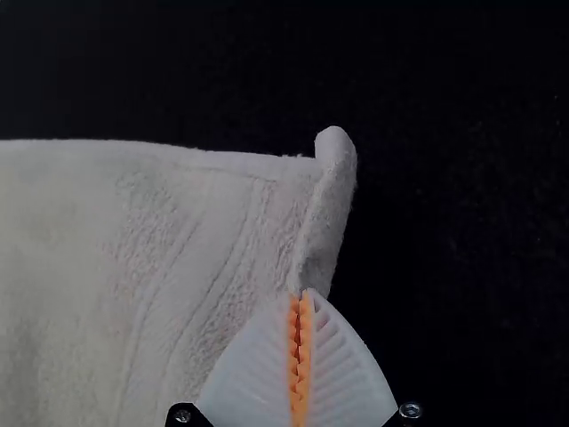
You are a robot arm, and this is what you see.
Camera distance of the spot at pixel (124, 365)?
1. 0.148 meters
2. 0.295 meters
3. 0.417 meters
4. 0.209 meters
1

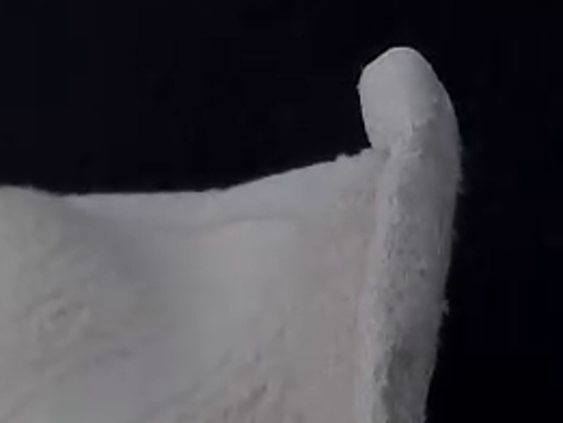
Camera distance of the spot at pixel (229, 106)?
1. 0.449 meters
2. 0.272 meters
2

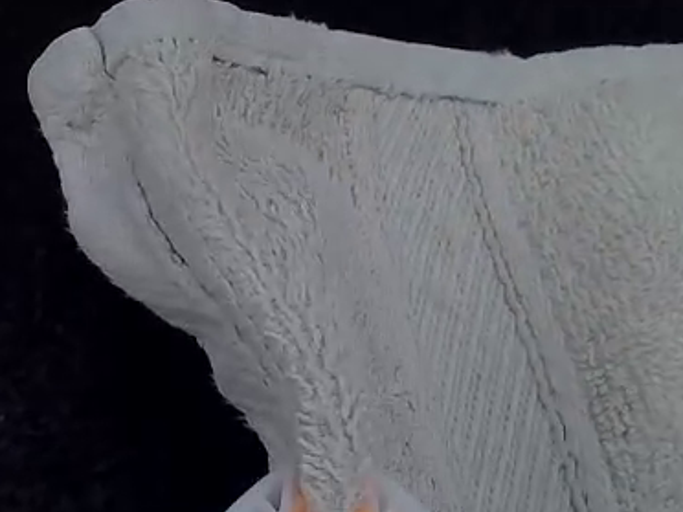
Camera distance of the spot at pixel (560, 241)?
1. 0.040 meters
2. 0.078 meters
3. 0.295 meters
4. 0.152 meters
4

